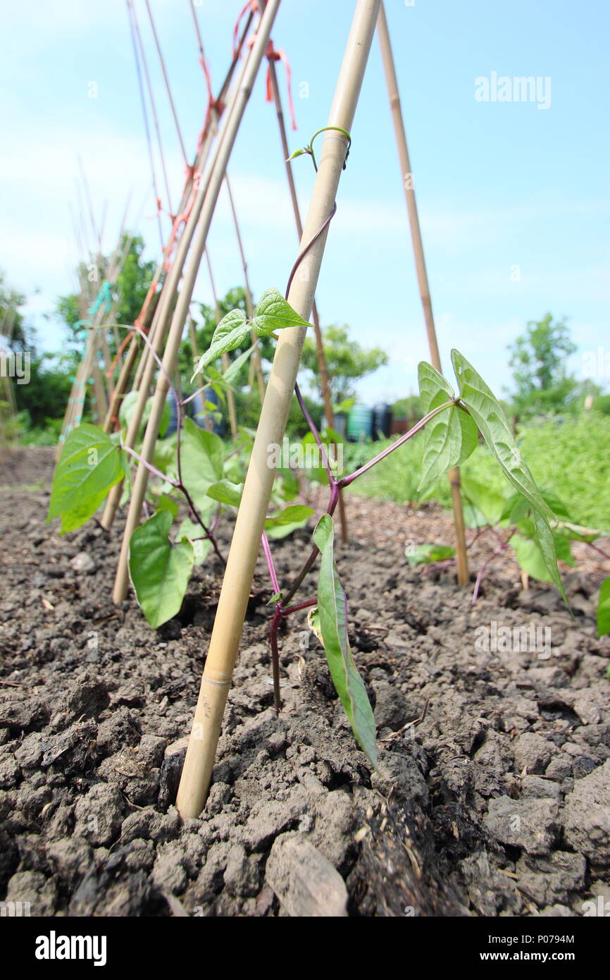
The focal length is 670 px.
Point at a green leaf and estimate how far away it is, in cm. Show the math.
Pixel: (341, 643)
Edges: (321, 517), (376, 766)
Size in the image = √((376 - 321)² + (766 - 517)²) = 255 px
True size ≈ 11.9 cm
Distance = focal length × true size / size in the image = 670 × 11.9 / 255 = 31.3 cm
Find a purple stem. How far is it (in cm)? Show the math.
Pixel: (314, 550)
Edges: (288, 602), (339, 485)
Size in the image = √((339 - 288)² + (602 - 485)²) = 128 px
True size ≈ 7.1 cm
Distance = focal length × true size / size in the image = 670 × 7.1 / 128 = 37.2 cm
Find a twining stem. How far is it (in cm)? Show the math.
Pixel: (178, 455)
Edges: (137, 327), (223, 562)
Size in the image = √((223 - 137)² + (562 - 327)²) = 250 px
True size ≈ 19.9 cm
Distance = focal length × true size / size in the image = 670 × 19.9 / 250 = 53.3 cm
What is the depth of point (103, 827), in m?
0.359
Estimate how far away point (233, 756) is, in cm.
40.8
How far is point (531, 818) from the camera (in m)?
0.385
